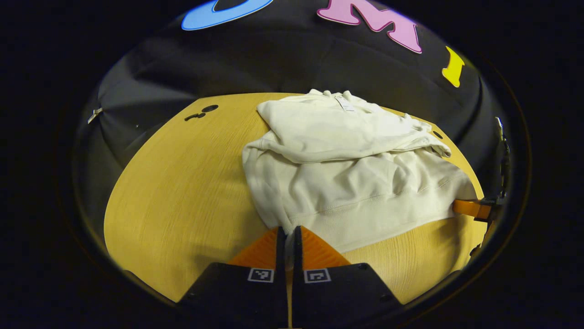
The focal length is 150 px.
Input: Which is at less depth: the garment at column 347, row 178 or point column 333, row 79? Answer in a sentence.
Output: Of point column 333, row 79 and the garment at column 347, row 178, the one nearer the lens is the garment at column 347, row 178.
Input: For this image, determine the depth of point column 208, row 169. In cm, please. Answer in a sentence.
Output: The depth of point column 208, row 169 is 20.2 cm.
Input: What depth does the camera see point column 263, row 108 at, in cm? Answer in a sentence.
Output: From the viewpoint of this photo, point column 263, row 108 is 31.3 cm away.
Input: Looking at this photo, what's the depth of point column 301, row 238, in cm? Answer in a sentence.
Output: The estimated depth of point column 301, row 238 from the camera is 11.3 cm.
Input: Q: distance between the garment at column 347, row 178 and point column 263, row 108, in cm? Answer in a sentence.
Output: The garment at column 347, row 178 and point column 263, row 108 sit about 26.1 cm from each other.
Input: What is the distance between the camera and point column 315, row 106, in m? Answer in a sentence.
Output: The camera sees point column 315, row 106 at a depth of 0.315 m.
